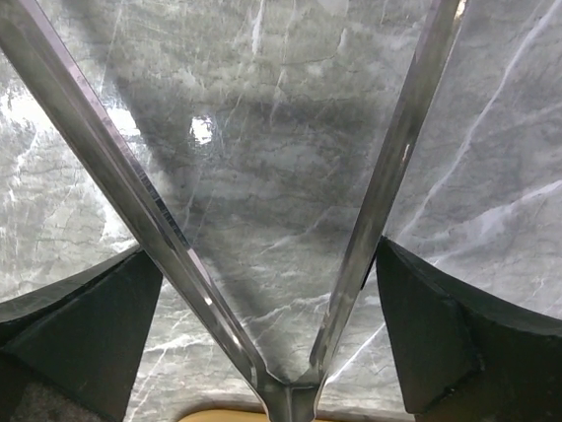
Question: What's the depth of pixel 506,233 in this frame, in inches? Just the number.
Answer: 5.7

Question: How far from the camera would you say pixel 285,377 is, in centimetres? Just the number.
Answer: 19.6

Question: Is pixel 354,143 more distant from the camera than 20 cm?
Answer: no

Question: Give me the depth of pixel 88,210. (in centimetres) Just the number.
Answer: 14.3

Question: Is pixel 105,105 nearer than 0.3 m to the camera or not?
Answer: yes

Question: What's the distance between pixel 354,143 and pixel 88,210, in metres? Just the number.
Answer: 0.099

